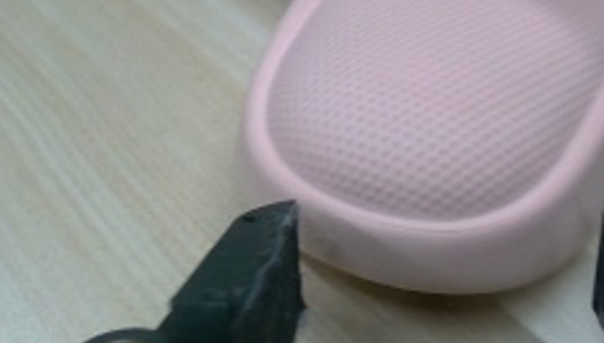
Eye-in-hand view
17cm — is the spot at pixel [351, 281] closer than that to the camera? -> yes
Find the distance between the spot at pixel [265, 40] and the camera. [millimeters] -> about 181mm
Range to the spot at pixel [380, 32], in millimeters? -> about 139mm
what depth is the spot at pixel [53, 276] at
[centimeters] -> about 13.5cm
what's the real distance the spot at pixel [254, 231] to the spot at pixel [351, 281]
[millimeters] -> about 44mm
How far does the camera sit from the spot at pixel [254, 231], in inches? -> about 3.4in
